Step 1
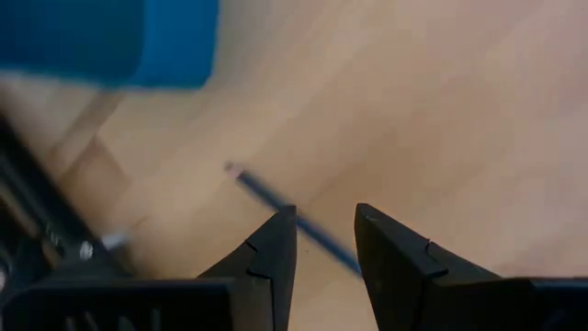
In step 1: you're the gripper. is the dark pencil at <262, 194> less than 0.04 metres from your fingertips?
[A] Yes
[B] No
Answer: B
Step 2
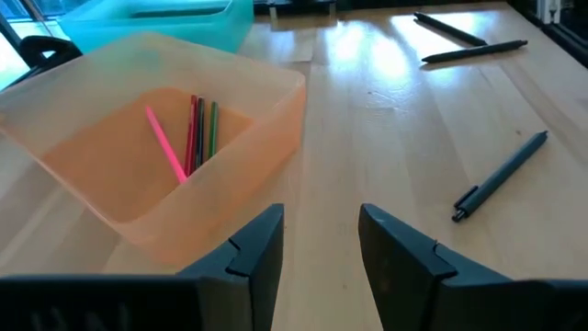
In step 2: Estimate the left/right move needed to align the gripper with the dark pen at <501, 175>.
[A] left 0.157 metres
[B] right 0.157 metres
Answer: B
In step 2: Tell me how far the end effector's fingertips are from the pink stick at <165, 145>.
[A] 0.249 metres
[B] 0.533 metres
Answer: A
